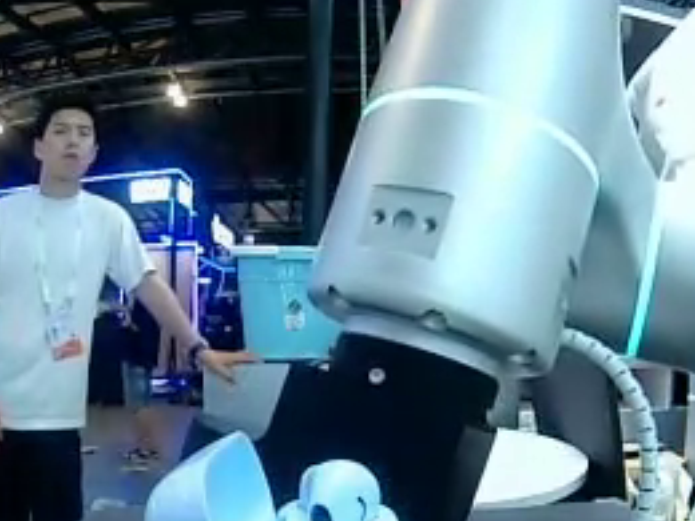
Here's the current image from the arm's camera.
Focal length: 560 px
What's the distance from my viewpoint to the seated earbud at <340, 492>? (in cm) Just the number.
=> 9.1
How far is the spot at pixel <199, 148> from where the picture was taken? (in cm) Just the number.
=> 599.0
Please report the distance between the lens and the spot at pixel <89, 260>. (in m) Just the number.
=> 1.214
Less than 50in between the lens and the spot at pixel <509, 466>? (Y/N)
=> Y.
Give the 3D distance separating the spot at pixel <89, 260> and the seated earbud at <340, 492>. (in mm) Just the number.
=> 1271
